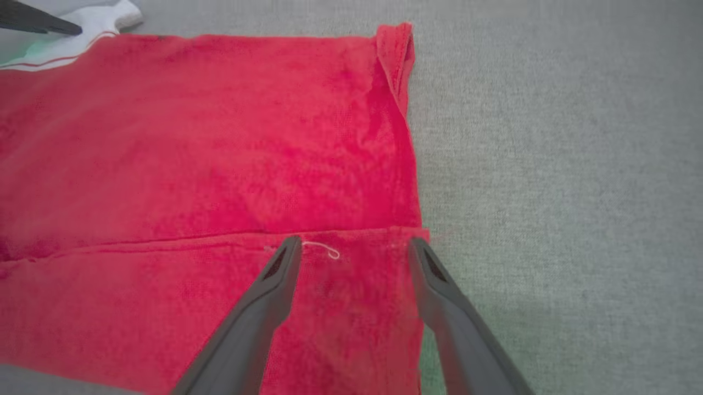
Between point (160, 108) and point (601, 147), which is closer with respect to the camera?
point (601, 147)

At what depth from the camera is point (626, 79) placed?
171 millimetres

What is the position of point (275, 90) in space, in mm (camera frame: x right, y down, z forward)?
(-52, -73, 185)

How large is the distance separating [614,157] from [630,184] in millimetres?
17

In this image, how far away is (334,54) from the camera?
0.189 m

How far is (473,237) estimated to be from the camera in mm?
142

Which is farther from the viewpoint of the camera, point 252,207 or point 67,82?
point 67,82

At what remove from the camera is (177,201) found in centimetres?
16.1

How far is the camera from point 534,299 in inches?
5.12

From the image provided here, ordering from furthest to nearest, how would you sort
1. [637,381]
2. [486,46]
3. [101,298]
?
[486,46], [101,298], [637,381]

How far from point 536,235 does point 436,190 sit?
55mm

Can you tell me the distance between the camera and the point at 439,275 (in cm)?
8.7

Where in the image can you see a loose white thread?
[335, 254]

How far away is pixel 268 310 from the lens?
7.3 centimetres

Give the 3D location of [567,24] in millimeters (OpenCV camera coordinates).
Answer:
(162, -128, 193)

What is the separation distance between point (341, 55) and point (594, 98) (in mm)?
167

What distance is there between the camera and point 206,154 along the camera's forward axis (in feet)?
0.548

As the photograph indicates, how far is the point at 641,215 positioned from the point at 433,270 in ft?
0.453
